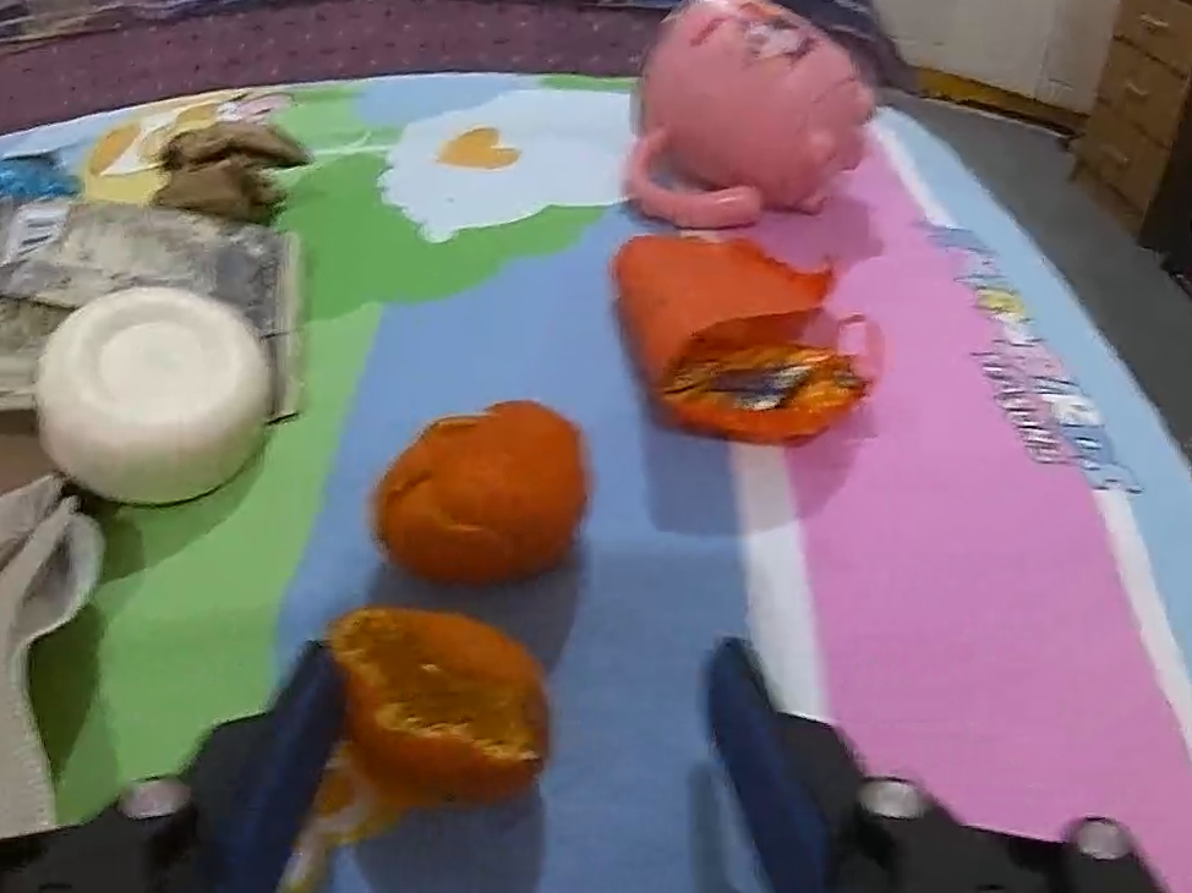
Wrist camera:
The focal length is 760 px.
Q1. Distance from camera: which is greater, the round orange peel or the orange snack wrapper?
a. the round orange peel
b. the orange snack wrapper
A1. b.

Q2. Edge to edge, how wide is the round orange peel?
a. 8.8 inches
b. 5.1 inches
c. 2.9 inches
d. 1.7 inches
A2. d.

